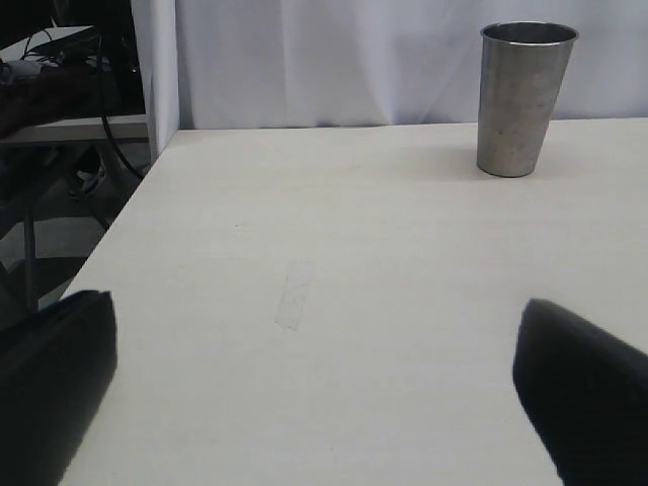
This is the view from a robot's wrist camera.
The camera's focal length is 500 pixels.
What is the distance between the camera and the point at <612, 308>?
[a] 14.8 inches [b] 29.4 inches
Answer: [a] 14.8 inches
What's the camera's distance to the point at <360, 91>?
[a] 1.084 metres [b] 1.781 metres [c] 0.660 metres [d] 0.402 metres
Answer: [c] 0.660 metres
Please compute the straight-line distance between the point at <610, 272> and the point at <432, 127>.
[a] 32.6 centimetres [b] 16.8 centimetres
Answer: [a] 32.6 centimetres
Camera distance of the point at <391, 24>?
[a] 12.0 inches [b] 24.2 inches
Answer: [b] 24.2 inches
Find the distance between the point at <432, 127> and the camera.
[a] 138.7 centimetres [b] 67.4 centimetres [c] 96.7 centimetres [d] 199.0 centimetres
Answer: [b] 67.4 centimetres
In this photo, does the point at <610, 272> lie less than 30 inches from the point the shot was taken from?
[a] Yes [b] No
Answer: [a] Yes
